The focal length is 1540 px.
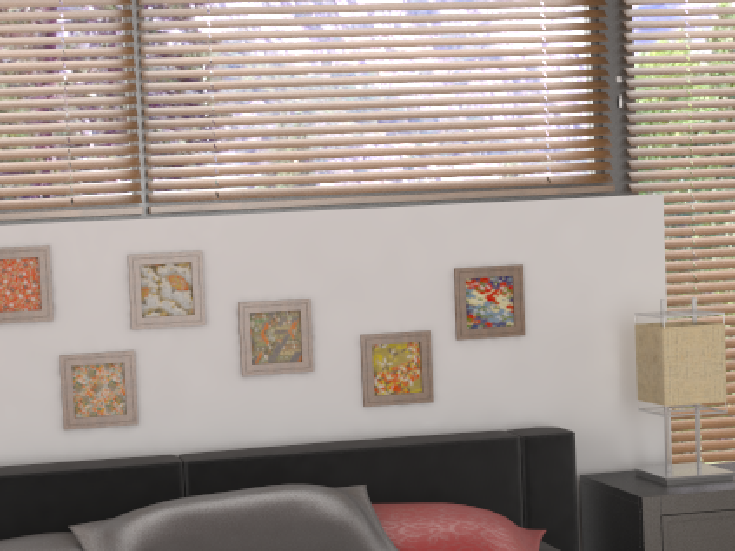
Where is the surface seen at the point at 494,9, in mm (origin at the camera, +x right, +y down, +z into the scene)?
(376, -797, 4711)

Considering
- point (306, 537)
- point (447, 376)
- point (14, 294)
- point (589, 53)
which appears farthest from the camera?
point (589, 53)

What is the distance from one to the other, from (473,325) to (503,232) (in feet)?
0.91

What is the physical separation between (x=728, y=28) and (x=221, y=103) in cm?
161

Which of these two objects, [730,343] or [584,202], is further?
[730,343]

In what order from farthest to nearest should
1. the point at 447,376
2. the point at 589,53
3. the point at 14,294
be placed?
the point at 589,53 → the point at 447,376 → the point at 14,294

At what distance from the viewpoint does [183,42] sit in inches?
176

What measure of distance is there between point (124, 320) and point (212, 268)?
0.28 metres

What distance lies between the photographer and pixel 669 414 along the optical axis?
4.51 m

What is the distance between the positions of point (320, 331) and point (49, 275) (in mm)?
757

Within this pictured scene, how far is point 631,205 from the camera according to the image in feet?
14.7

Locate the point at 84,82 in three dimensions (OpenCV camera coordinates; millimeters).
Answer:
(-813, -554, 4391)

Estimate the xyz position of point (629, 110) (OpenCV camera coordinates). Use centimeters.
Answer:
(79, -50, 475)

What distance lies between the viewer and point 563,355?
14.5 feet

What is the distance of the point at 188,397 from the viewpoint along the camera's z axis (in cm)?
415

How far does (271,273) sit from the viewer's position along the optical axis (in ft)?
13.8

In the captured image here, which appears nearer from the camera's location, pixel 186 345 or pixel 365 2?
pixel 186 345

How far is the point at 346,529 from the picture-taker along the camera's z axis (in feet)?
11.5

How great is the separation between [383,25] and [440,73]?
223 millimetres

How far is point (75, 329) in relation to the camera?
13.3ft

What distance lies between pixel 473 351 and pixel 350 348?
36 centimetres

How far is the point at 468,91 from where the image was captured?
4.62 metres

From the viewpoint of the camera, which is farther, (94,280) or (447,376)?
(447,376)
